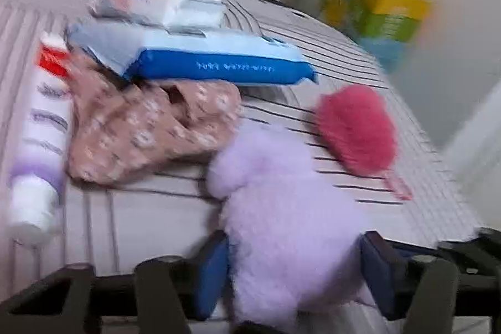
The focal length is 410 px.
Operator: open gripper how much for the purple plush toy? (in cm)
Robot: About 5.1 cm.
Operator: In this picture, how far from the camera is the purple plush toy? (in cm)
Robot: Looks like 14.4 cm.
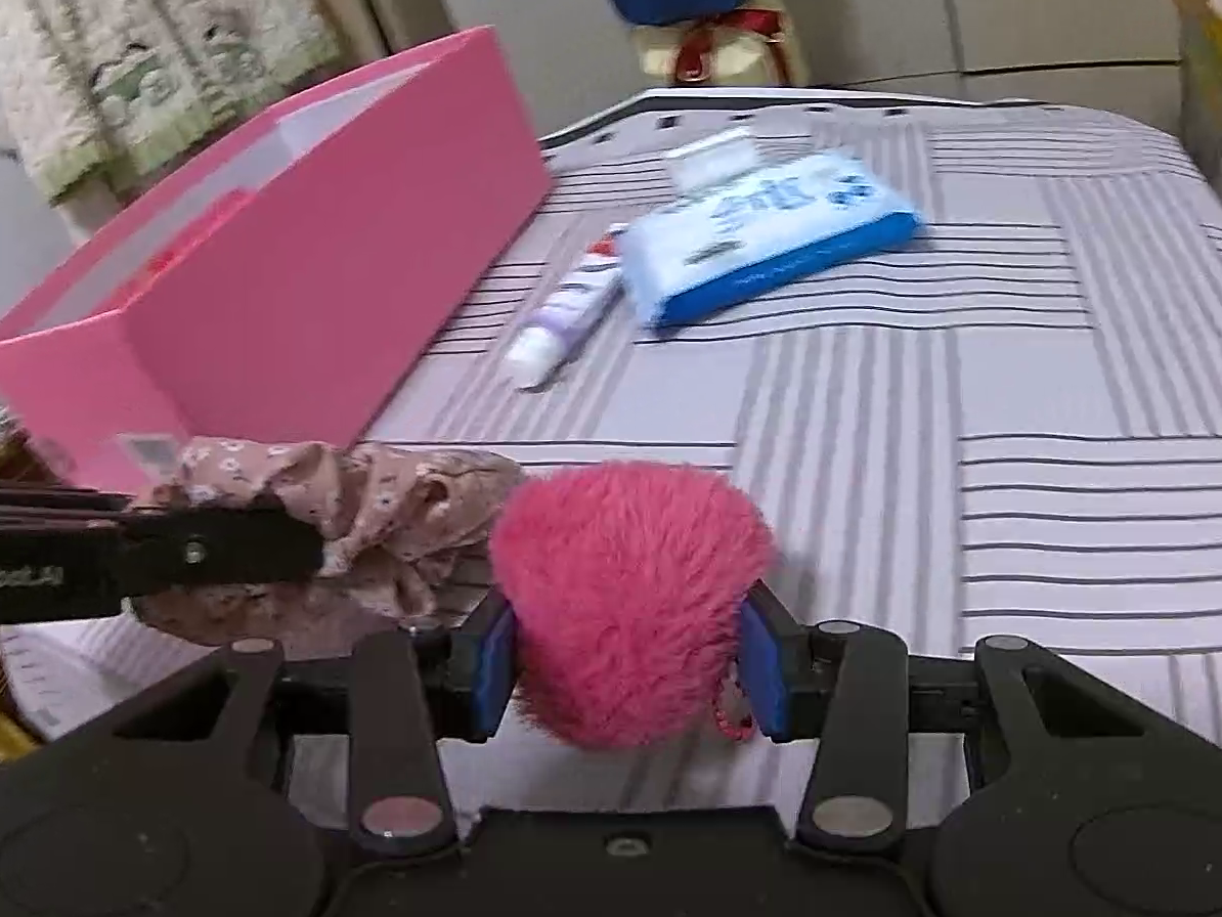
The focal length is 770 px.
Operator: In this picture, how far from the camera is the cardigan? (in cm)
Robot: Looks like 85.0 cm.
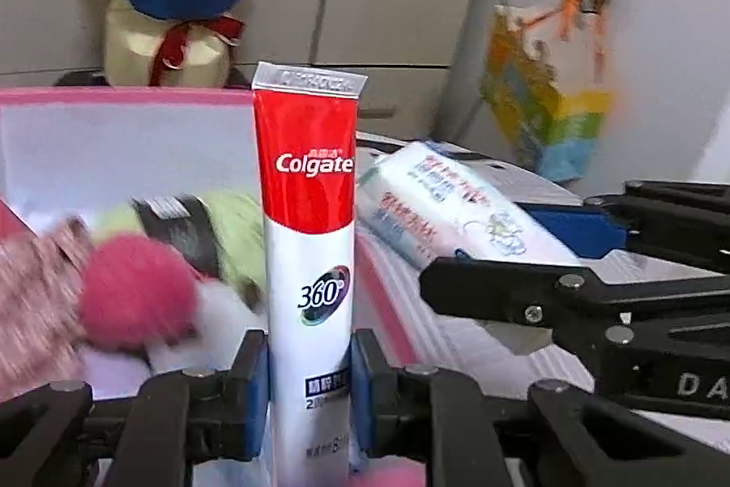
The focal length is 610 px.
Operator: In this picture, how far from the camera is the Colgate toothpaste tube at column 304, row 106? (in cm)
Robot: Looks like 13.8 cm.
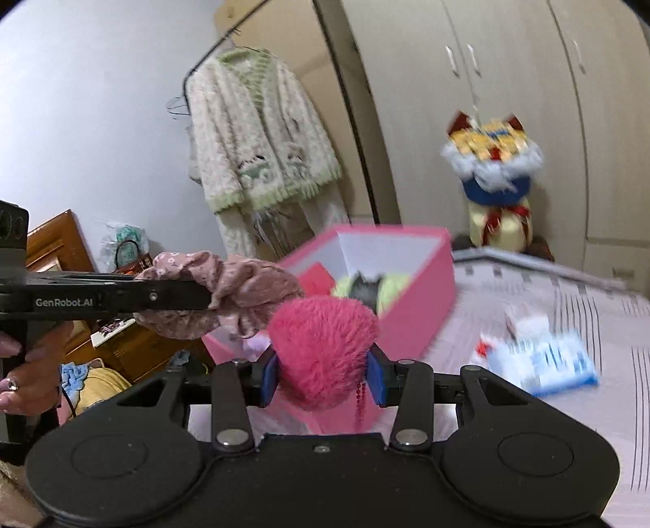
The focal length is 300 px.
Operator: In this picture, how far from the camera is the pink box? (in cm)
Robot: Looks like 47.9 cm.
